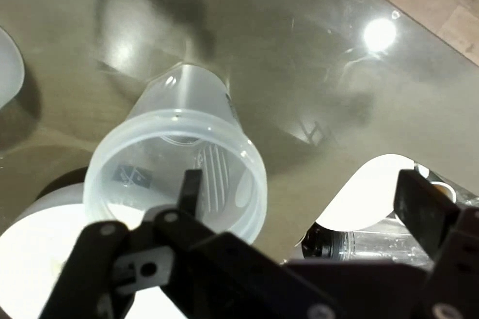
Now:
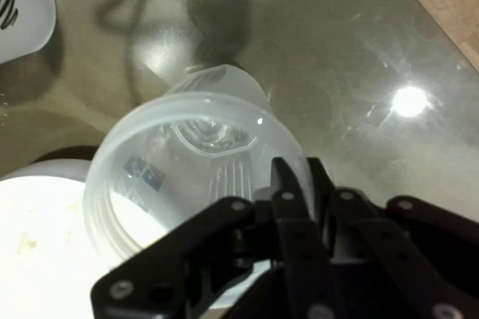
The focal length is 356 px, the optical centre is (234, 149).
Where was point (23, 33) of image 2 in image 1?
[0, 88]
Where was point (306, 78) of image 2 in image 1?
[262, 61]
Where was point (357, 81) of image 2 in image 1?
[308, 51]
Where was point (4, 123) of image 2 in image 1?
[3, 167]
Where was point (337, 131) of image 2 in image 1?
[301, 99]
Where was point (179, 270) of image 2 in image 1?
on the gripper
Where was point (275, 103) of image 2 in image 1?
[240, 89]
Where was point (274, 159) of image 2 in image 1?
moved
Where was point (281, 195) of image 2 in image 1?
on the gripper
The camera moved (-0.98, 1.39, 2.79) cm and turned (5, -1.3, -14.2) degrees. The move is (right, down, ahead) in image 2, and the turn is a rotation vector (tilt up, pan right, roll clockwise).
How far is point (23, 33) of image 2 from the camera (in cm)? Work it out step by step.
Match in image 1: (0, 88)
Lens distortion: small
Corrected for the turn = (0, 88) rotated by (-5, 1.3, 14.2) degrees = (33, 67)
Parallax in y = 67 - 33 = 34 px
Pixels from centre = 67 - 149 = -82 px
Depth = (focal length × move down - pixels from centre × move ahead) / parallax = (356 × 1.39 - (-82) × 2.79) / 34 = (494.84 - (-228.78)) / 34 = 723.62 / 34 = 21.3 cm
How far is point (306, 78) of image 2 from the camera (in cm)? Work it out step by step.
Match in image 1: (262, 61)
Lens distortion: small
Corrected for the turn = (262, 61) rotated by (-5, 1.3, 14.2) degrees = (286, 103)
Parallax in y = 103 - 78 = 25 px
Pixels from centre = 103 - 149 = -46 px
Depth = (focal length × move down - pixels from centre × move ahead) / parallax = (356 × 1.39 - (-46) × 2.79) / 25 = (494.84 - (-128.34)) / 25 = 623.18 / 25 = 24.9 cm
